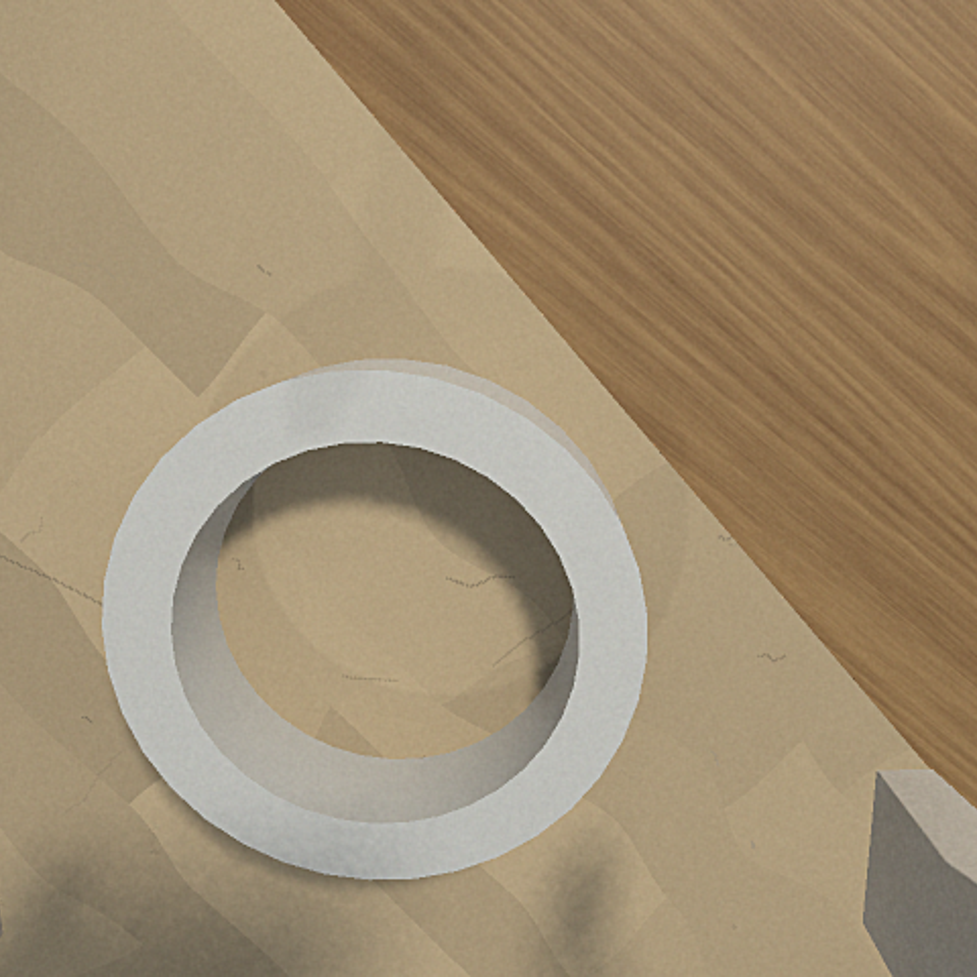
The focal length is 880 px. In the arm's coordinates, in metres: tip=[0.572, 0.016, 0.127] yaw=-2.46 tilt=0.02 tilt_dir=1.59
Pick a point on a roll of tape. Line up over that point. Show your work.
Roll of tape: at (300, 772)
Going straight down, the gripper lands at: (477, 592)
Offset right in the image ≈ -0.036 m
Offset up in the image ≈ -0.034 m
Image right, in the arm's axes = (cos(yaw), sin(yaw)) = (cos(-2.46), sin(-2.46)) = (-0.777, -0.630)
Image up, in the arm's axes = (-sin(yaw), cos(yaw)) = (0.630, -0.777)
Move = offset right × image right + offset up × image up = -0.036 × (-0.777, -0.630) + (-0.034) × (0.630, -0.777) = (0.007, 0.049) m
New position = tip + move = (0.572, 0.016) + (0.007, 0.049) = (0.579, 0.065) m
Length of the move = √(0.007² + 0.049²) = 0.049 m
Lined up already (within 0.02 m)? 0.049 ≥ 0.02, so no
